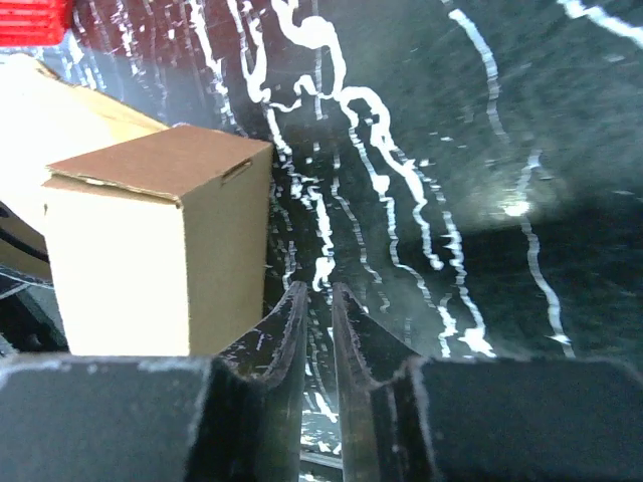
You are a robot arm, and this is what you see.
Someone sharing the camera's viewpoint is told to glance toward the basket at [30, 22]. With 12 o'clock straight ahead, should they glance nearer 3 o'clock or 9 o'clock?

9 o'clock.

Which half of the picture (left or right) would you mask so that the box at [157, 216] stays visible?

Right.

